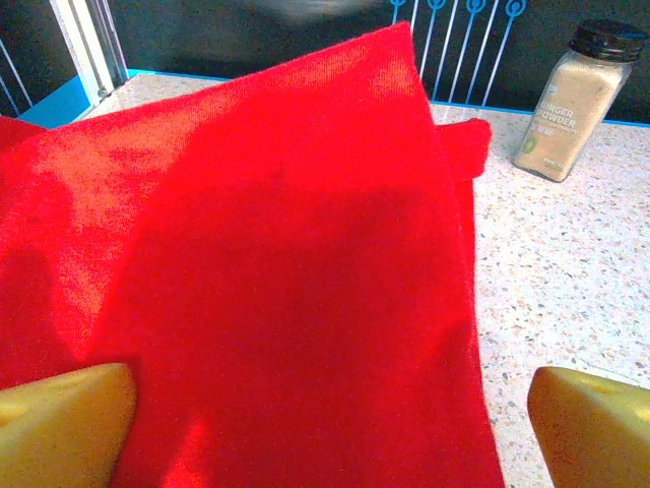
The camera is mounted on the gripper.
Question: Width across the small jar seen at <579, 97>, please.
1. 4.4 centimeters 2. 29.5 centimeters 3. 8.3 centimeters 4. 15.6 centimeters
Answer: 1.

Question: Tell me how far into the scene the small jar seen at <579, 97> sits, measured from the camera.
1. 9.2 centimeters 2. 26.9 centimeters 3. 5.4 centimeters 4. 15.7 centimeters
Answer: 2.

